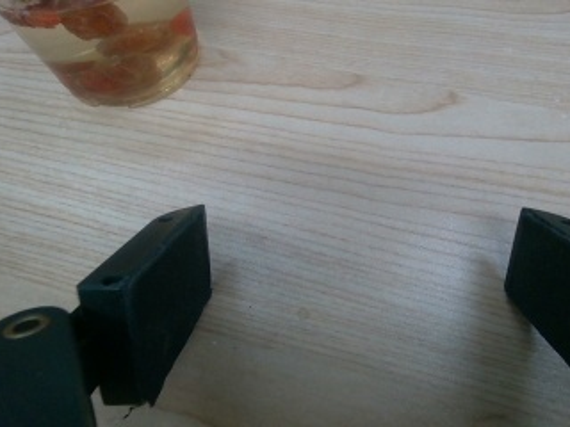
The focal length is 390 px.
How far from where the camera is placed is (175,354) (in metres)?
0.076

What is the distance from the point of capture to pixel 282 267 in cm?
10.5

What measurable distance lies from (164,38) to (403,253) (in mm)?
98

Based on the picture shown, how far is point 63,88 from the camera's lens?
14.4 cm

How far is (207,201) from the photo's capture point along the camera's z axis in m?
0.117

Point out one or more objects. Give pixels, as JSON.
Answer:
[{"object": "small glass jar", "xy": [104, 45]}]

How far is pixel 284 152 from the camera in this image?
0.123 metres

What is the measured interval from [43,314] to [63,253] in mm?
54

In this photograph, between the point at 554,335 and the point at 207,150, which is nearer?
the point at 554,335

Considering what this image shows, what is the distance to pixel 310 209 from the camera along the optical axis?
0.113 meters

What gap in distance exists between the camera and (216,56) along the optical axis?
0.477 feet

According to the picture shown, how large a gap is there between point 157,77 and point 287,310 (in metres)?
0.087

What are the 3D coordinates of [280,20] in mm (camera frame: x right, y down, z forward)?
(-1, -76, 152)

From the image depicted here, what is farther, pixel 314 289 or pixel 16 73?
pixel 16 73

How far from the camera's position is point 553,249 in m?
0.072

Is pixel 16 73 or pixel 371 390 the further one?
pixel 16 73

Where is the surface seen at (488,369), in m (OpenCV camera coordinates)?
(0.049, 0.038, 0.089)

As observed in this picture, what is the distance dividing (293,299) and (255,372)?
2.0 cm
